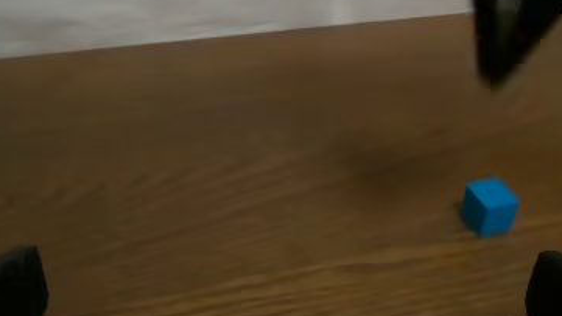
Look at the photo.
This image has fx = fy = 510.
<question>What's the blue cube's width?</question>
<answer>approximately 3.7 cm</answer>
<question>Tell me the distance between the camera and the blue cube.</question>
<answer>approximately 34.1 cm</answer>
